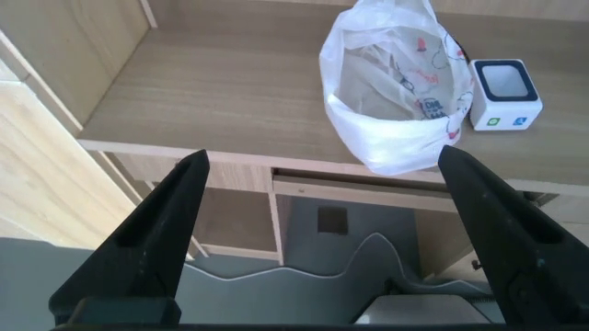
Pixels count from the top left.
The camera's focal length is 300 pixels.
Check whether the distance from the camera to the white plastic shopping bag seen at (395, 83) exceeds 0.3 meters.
yes

